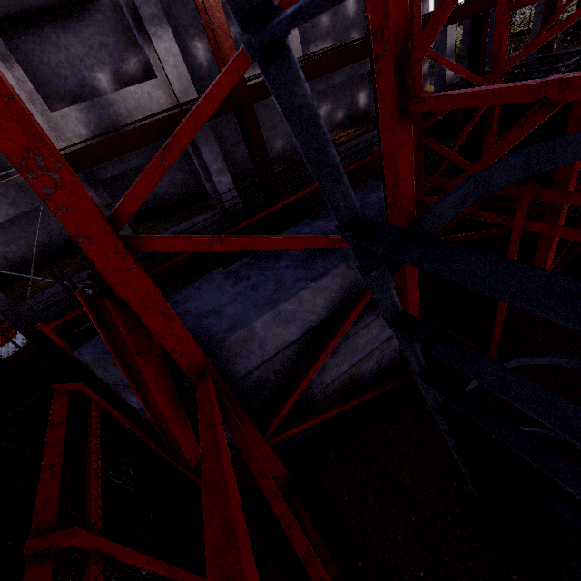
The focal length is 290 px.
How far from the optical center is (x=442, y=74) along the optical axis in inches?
530

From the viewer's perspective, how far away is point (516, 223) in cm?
295

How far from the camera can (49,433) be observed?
2129mm

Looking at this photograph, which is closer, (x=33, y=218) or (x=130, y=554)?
(x=130, y=554)

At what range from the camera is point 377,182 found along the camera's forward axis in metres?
4.35

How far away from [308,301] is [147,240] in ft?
5.34

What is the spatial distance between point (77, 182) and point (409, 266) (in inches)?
114

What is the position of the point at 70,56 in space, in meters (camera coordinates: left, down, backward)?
(7.53, -8.00, -9.94)

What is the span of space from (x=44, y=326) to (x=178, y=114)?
14.7 ft

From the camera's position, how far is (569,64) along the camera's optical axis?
17.7ft

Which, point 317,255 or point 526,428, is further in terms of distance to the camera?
point 317,255

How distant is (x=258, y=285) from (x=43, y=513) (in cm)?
225

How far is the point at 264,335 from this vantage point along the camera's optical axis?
2.79 metres

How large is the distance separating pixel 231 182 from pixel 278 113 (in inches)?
253

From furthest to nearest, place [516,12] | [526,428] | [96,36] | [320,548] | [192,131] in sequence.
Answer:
[516,12] → [96,36] → [320,548] → [526,428] → [192,131]

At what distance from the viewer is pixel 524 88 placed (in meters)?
1.56

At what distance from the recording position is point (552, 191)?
8.78 feet

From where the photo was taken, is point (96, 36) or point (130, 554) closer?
point (130, 554)

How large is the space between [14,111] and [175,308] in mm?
2244

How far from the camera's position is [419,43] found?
188 cm

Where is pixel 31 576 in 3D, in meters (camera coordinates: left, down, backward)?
(1.28, 1.42, -1.44)

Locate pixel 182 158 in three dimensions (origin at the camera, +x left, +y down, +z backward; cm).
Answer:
(481, -586, -1288)

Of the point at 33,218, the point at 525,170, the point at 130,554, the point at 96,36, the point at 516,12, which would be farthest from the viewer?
the point at 516,12
